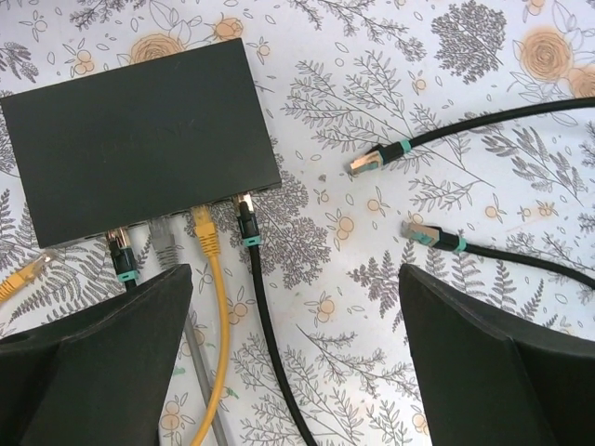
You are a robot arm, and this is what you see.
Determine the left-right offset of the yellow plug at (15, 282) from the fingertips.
left by 18 cm
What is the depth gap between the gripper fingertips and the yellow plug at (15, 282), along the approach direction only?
4 cm
